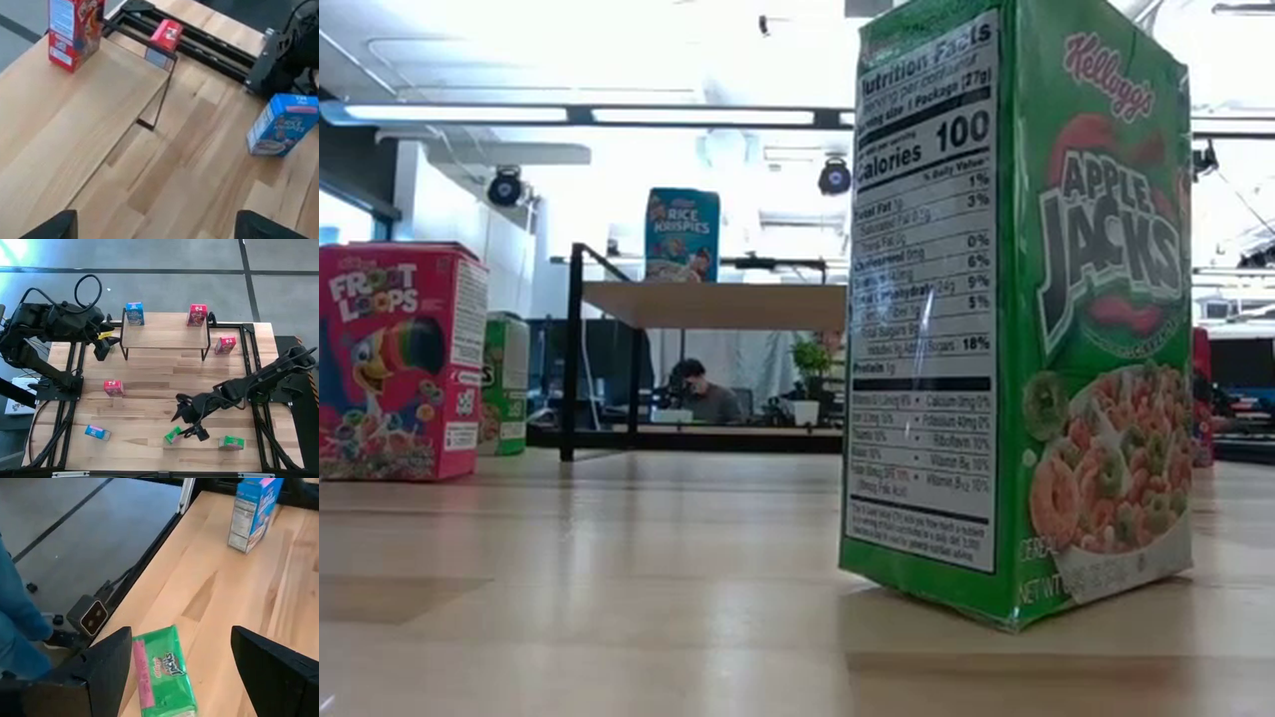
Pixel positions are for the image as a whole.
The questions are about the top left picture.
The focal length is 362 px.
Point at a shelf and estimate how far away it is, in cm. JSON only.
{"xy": [48, 128], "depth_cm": 47.3}
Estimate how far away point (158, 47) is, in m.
0.530
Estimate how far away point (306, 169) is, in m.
0.678
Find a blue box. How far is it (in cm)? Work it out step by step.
Pixel: (282, 123)
Edge pixels: (251, 153), (309, 95)
Span in pixels = √((309 - 251)² + (153 - 95)²) = 82 px
Actual span ≈ 13.9 cm
Depth = focal length × actual span / span in pixels = 362 × 13.9 / 82 = 61.4 cm
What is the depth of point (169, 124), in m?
0.691
